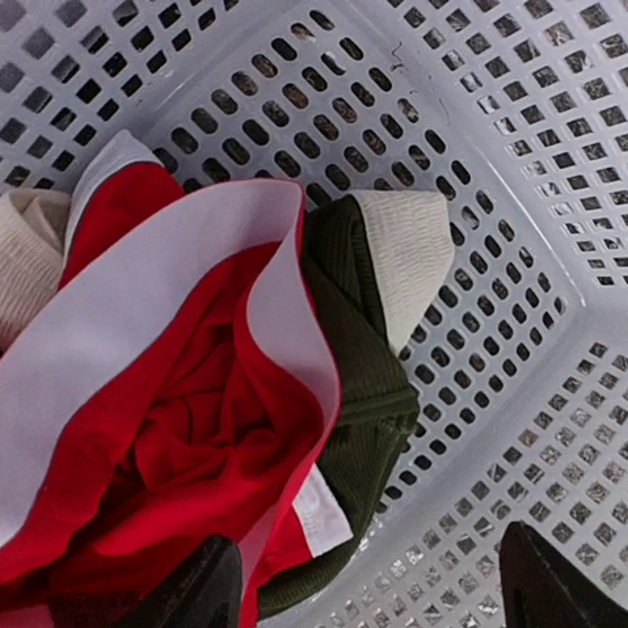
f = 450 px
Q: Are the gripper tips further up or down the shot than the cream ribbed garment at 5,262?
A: down
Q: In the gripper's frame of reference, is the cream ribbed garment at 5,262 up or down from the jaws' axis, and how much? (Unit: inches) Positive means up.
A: 2.4
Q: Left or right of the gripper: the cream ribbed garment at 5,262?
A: left
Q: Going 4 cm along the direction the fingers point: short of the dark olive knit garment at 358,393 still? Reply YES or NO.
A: YES
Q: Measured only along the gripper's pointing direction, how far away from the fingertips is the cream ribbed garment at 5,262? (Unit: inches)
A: 1.2
